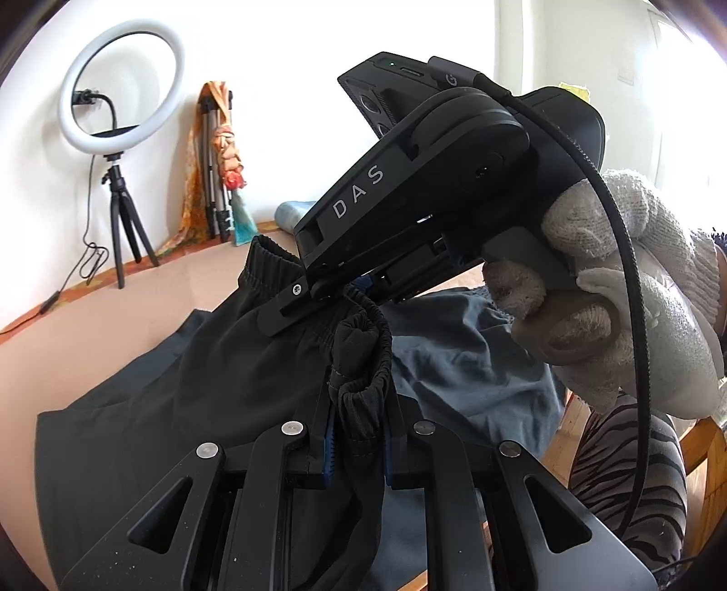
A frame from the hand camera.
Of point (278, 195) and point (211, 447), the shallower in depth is point (211, 447).
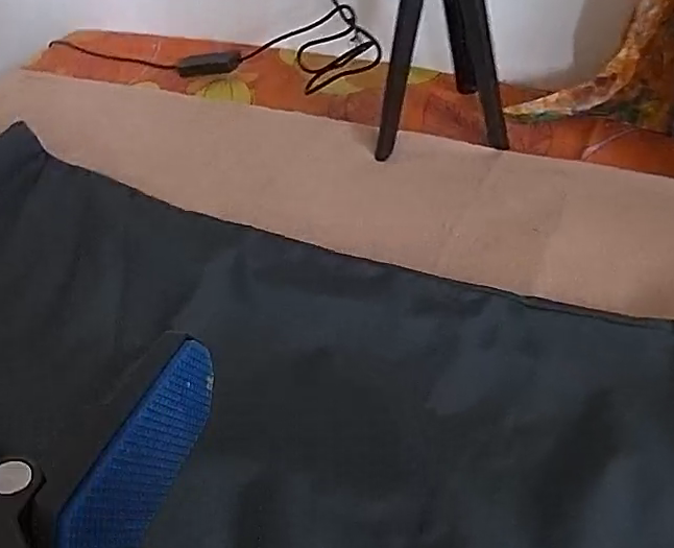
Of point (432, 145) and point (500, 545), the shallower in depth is point (500, 545).
